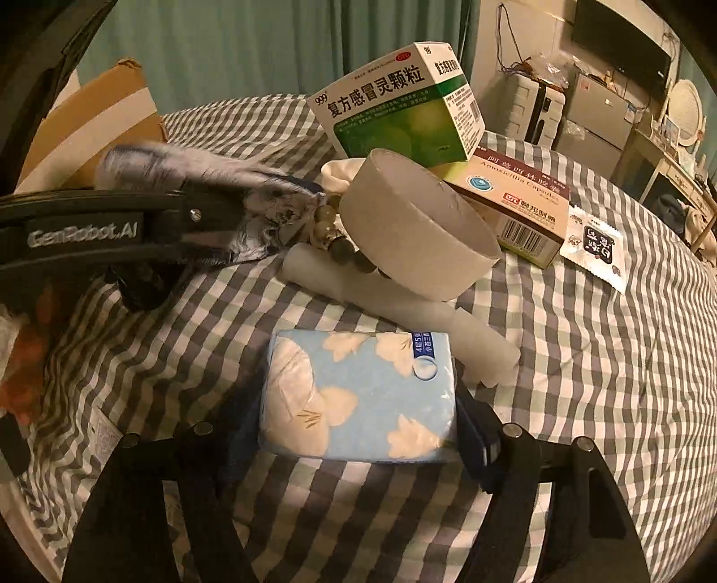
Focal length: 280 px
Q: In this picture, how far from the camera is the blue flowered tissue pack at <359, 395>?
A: ~8.9 cm
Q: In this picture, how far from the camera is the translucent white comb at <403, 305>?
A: ~12.3 cm
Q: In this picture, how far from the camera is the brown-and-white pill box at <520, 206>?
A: ~13.8 cm
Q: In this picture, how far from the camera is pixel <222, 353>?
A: ~12.5 cm
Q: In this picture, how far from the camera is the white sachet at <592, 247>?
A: ~13.9 cm
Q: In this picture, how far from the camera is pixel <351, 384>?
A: ~9.1 cm
